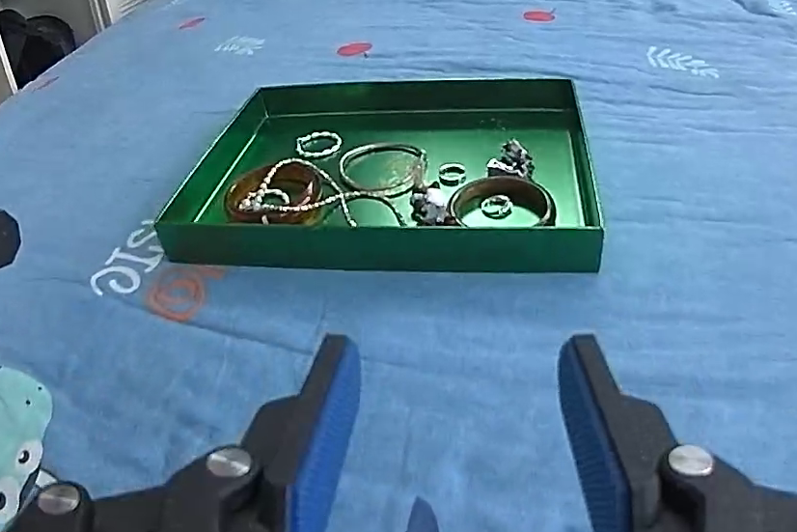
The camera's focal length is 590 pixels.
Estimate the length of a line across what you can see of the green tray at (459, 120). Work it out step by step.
Actual size ≈ 31.3 cm
Edge pixels: (189, 175), (593, 175)
Apparent size = 593 - 189 = 404 px
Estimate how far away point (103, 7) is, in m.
1.370
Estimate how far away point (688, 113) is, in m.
0.537
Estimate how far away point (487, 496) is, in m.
0.243
